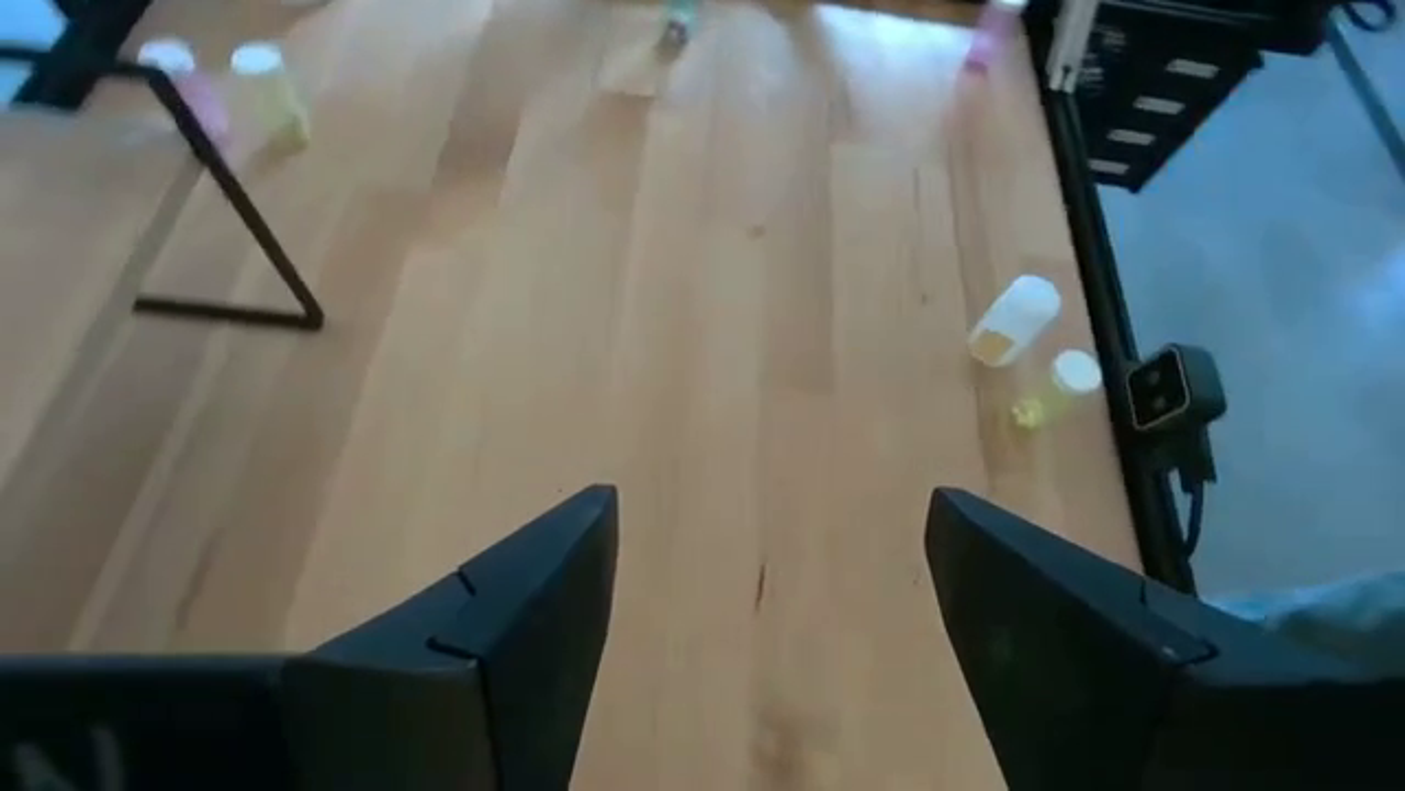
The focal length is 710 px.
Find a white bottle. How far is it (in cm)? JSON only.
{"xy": [1021, 315], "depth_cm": 42.7}
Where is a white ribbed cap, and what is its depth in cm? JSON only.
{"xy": [1076, 365], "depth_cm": 40.6}
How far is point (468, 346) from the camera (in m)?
0.43
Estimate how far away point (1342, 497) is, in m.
1.42
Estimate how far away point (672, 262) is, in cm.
48.1
